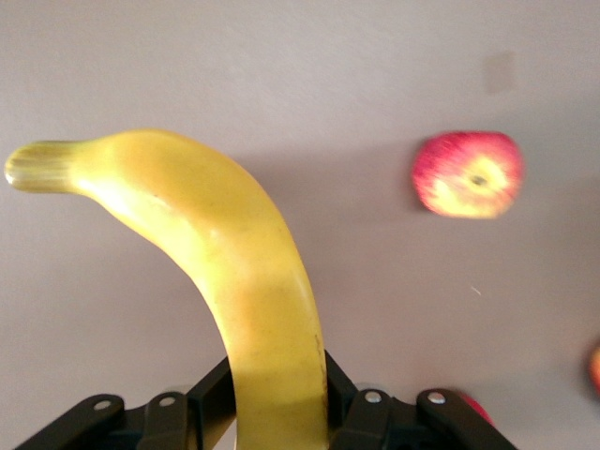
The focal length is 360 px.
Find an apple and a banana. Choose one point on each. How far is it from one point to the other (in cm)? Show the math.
Apple: pixel (467, 172), depth ≈ 25.0 cm
Banana: pixel (170, 187), depth ≈ 10.8 cm
Offset across the image ≈ 15.5 cm
Depth offset = 25.0 - 10.8 = 14.2 cm
Distance = √(offset across the image² + depth offset²) = √(15.5² + 14.2²) = 21.0 cm
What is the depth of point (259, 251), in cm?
11.1
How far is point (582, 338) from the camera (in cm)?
36.4
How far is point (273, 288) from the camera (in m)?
0.112
